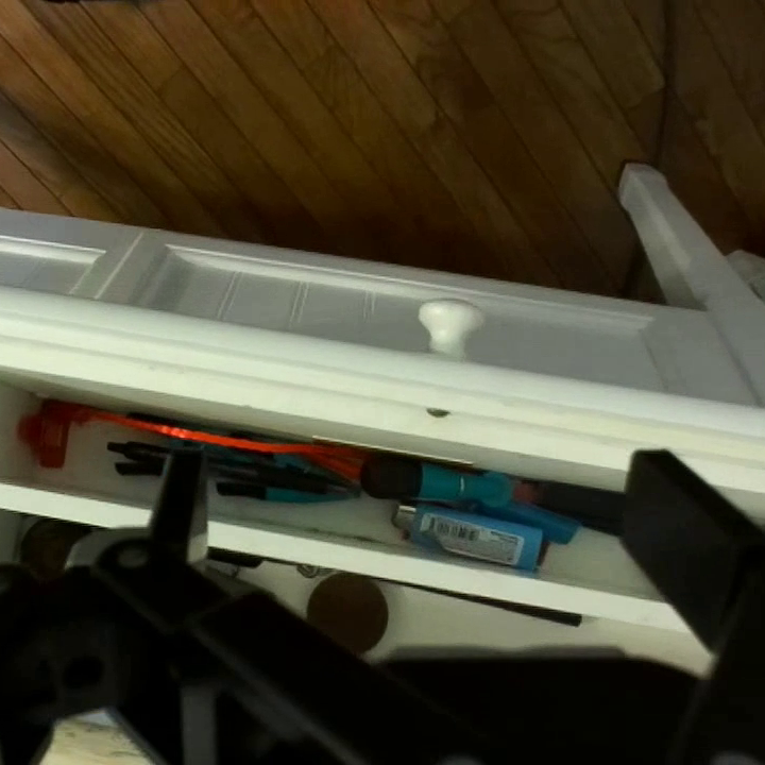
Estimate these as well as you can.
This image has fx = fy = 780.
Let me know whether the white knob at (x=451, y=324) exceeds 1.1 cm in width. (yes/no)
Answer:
yes
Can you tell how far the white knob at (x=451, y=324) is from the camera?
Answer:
13.3 in.
